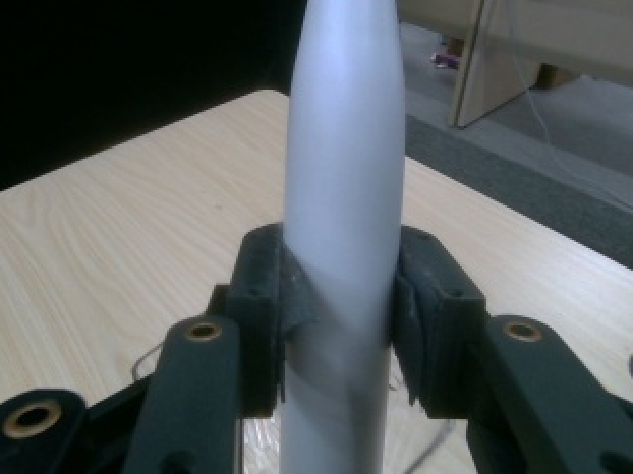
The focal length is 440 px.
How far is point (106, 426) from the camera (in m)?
0.063
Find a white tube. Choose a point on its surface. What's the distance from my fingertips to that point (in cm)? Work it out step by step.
Where the fingertips would meet: at (329, 255), depth ≈ 11.2 cm
White tube: at (347, 102), depth ≈ 8.4 cm
Forward = object depth - fingertip depth = 8.4 - 11.2 = -2.8 cm
Right of the fingertips ≈ 0.1 cm
Down from the fingertips ≈ -3.1 cm
Total distance = √(forward² + right² + down²) = √((-2.8)² + 0.1² + (-3.1)²) = 4.2 cm
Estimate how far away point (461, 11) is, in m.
1.560
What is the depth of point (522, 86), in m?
1.855
